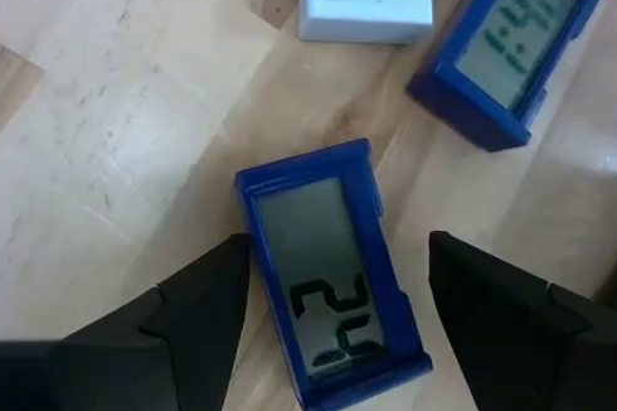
- Shift the hand to face the small blue-framed digital clock @ x=354, y=353: how much over and up or down?
- The move is 0.001 meters to the right and 0.020 meters down.
- Estimate the camera's range to the small blue-framed digital clock @ x=354, y=353.
- About 0.104 meters.
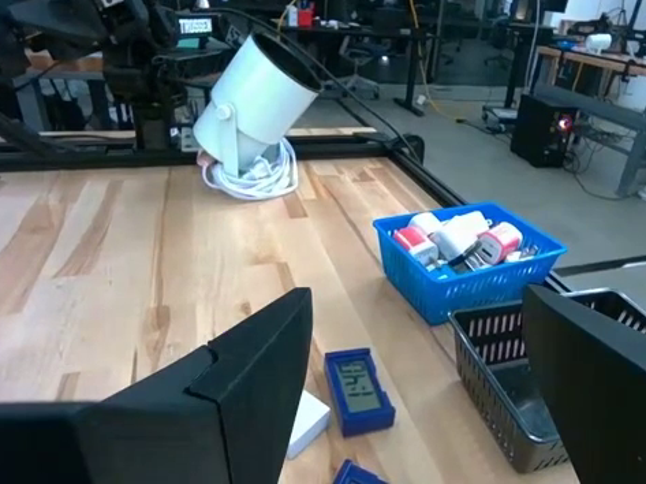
- Estimate the camera's range to the blue bin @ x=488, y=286.
- About 0.383 meters.
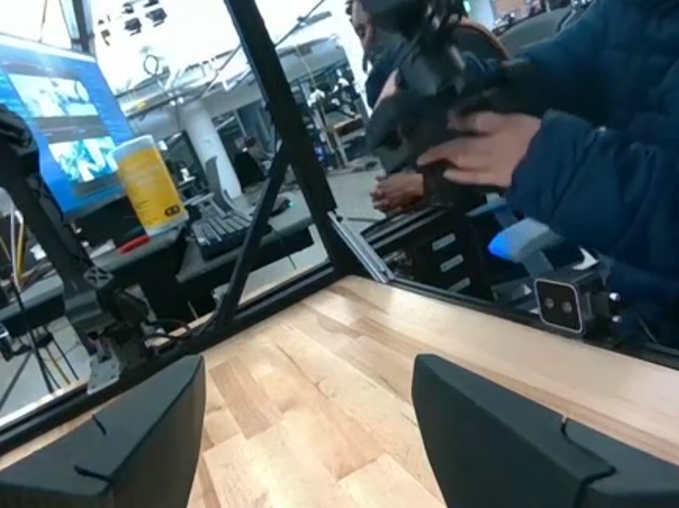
- Estimate the camera's range to the blue jacket @ x=639, y=177.
- About 0.379 meters.
